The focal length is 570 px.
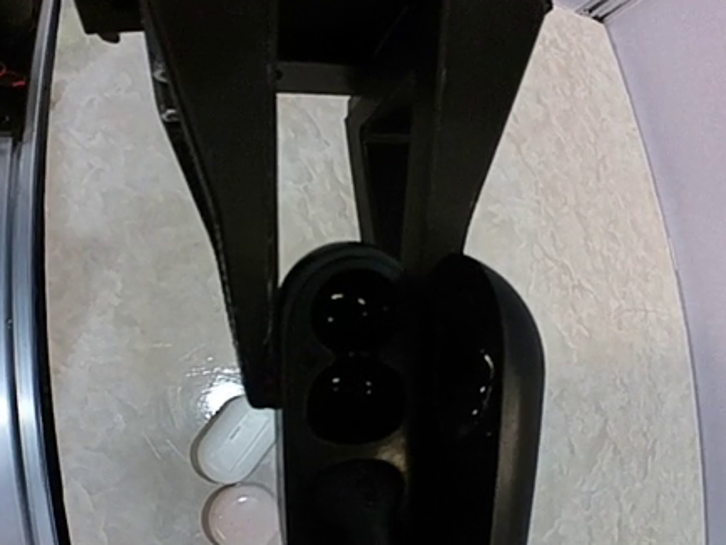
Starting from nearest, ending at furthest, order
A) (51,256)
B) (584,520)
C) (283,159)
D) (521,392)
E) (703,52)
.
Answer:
(521,392) → (51,256) → (283,159) → (584,520) → (703,52)

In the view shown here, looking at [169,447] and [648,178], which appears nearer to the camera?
[169,447]

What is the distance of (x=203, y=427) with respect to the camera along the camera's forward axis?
37.0 cm

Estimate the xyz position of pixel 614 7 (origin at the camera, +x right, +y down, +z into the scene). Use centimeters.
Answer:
(37.9, -40.2, 74.2)

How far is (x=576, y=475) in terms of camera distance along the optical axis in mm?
512

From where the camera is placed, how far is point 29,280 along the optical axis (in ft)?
1.11

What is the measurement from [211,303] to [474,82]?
33.3 cm

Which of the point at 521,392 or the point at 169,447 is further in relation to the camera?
the point at 169,447

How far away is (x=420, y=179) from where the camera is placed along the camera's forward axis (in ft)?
0.32

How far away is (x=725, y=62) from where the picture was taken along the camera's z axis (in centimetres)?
60.2

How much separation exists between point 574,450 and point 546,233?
22.1cm

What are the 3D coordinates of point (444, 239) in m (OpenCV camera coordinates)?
(0.014, -0.006, 0.096)

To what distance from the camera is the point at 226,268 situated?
0.288 feet

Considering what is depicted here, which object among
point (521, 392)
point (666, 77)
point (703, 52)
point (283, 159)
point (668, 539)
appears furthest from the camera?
point (666, 77)

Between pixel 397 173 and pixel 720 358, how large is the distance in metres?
0.69

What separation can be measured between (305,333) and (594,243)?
1.897ft

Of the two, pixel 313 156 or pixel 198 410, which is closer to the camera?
pixel 198 410

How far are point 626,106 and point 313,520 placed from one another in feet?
2.52

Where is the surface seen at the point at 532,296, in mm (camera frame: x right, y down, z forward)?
(164, 23, 535)

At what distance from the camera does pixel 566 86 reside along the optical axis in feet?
2.13

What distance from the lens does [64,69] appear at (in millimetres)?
381

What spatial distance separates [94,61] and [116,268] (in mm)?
170

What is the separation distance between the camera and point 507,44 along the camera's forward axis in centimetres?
9.1
